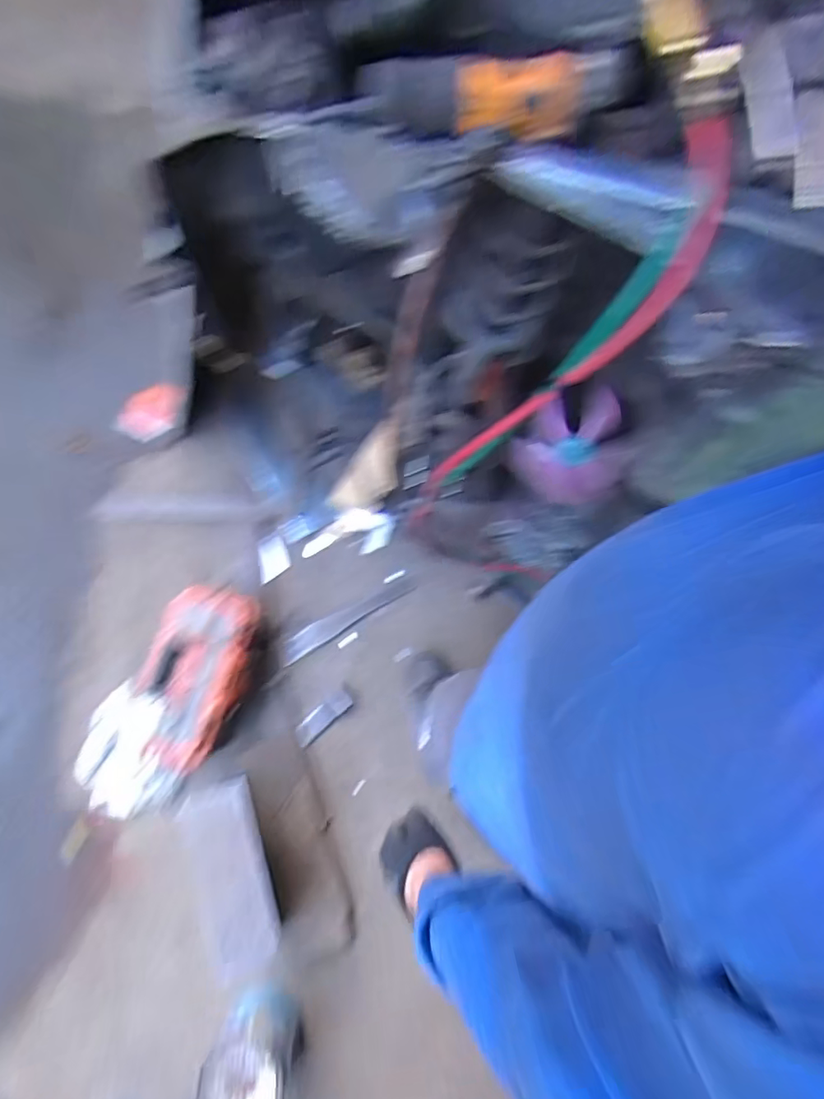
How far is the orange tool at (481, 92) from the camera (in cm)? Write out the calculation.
Edge pixels: (357, 91), (640, 76)
Physical size across the line of sight: about 29.9 cm
Size in the image = sqrt((640 - 357)^2 + (91 - 76)^2) = 283 px
Focal length: about 540 px
Distance from the camera = focal length * physical size / size in the image = 540 * 29.9 / 283 = 57.1 cm
